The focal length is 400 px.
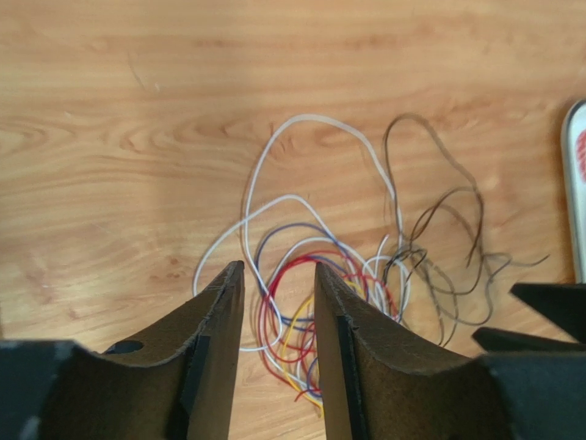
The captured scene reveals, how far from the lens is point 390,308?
0.373 metres

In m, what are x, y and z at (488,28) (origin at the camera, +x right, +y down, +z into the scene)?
(0.205, -0.201, 0.421)

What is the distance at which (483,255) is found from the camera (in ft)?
1.369

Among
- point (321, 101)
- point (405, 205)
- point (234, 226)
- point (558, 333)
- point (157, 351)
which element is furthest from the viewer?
point (558, 333)

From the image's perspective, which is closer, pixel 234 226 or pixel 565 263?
pixel 234 226

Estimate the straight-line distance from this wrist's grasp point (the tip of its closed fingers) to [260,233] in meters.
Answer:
0.177

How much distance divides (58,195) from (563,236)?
20.38 inches

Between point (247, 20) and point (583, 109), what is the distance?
403mm

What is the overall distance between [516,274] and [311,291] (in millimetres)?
247

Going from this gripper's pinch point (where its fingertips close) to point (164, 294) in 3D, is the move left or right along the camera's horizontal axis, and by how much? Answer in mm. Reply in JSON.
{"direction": "left", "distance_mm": 92}

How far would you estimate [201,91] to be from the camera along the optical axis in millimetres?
305

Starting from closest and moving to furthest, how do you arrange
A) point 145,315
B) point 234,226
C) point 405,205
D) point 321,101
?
point 145,315 → point 234,226 → point 321,101 → point 405,205

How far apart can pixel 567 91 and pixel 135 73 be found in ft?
1.553

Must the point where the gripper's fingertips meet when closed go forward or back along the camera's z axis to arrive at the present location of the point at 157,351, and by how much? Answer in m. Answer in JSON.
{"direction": "back", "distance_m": 0.081}

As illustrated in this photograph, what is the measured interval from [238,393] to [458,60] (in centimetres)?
37.8

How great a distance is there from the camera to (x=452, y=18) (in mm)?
401

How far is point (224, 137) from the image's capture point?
31.3cm

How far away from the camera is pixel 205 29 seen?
30.6 centimetres

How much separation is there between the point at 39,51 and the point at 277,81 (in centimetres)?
17.3

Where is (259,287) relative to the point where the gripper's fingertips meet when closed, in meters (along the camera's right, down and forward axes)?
(-0.023, 0.035, 0.175)

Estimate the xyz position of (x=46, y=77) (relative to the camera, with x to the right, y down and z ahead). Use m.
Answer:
(-0.169, -0.098, 0.265)

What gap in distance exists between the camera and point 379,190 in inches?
14.51

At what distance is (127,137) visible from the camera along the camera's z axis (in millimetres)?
285

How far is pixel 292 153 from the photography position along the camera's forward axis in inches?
13.20

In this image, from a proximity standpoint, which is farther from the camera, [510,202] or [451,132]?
[510,202]

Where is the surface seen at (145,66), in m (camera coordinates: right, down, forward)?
(-0.109, -0.113, 0.290)
